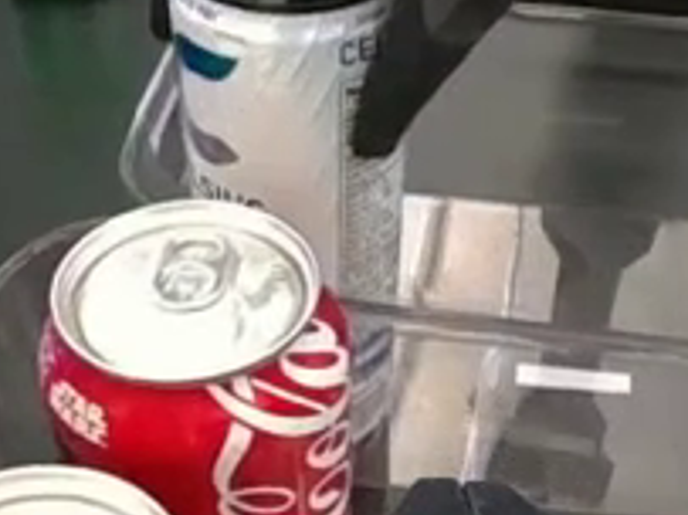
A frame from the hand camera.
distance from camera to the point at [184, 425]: 0.202 m.
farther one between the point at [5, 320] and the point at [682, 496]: The point at [682, 496].
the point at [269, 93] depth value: 0.253 m.
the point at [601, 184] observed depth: 0.463 m.
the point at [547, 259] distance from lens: 0.430 m.
